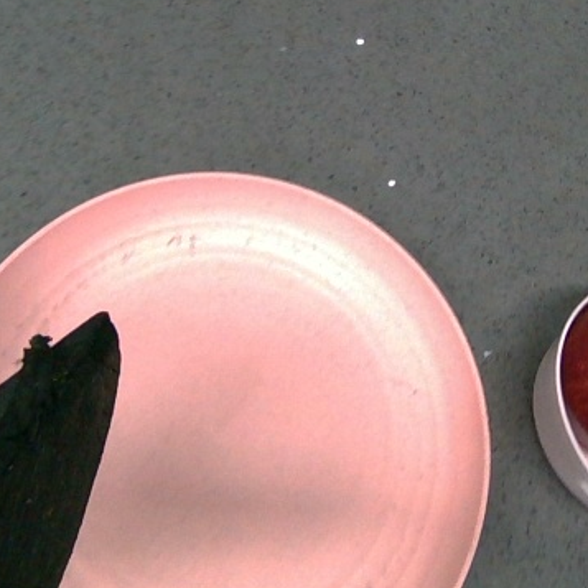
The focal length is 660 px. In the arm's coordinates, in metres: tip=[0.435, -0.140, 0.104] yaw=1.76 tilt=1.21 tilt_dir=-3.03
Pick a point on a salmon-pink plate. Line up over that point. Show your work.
Salmon-pink plate: at (297, 458)
Where the gripper would land: (242, 581)
Error right in the picture ≈ 0.018 m
Error up in the picture ≈ 0.046 m
Picture right, in the arm's axes = (cos(yaw), sin(yaw)) = (cos(1.76), sin(1.76)) = (-0.188, 0.982)
Picture up, in the arm's axes = (-sin(yaw), cos(yaw)) = (-0.982, -0.188)
Move = error right × picture right + error up × picture up = 0.018 × (-0.188, 0.982) + 0.046 × (-0.982, -0.188) = (-0.049, 0.009) m
Goal = tip + move = (0.435, -0.140) + (-0.049, 0.009) = (0.386, -0.131) m
Length of the move = √((-0.049)² + 0.009²) = 0.050 m
Lined up before moving (within 0.02 m)? 0.050 ≥ 0.02, so no
